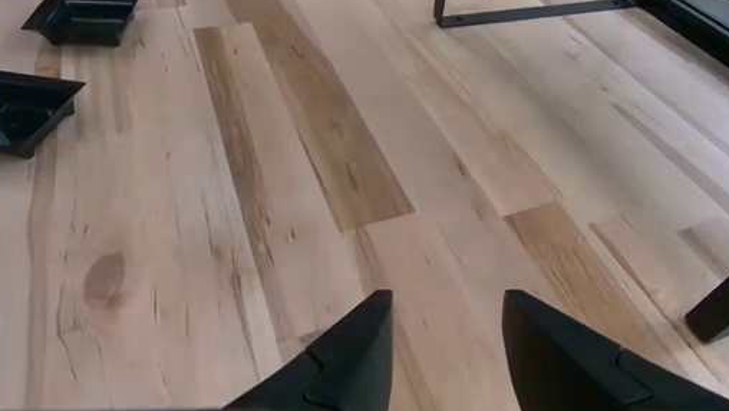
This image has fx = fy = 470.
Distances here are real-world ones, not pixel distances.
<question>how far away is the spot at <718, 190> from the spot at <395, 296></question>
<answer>22.0 cm</answer>
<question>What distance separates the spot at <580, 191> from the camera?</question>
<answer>26.7 cm</answer>
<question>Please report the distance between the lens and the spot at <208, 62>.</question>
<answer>35.0 cm</answer>
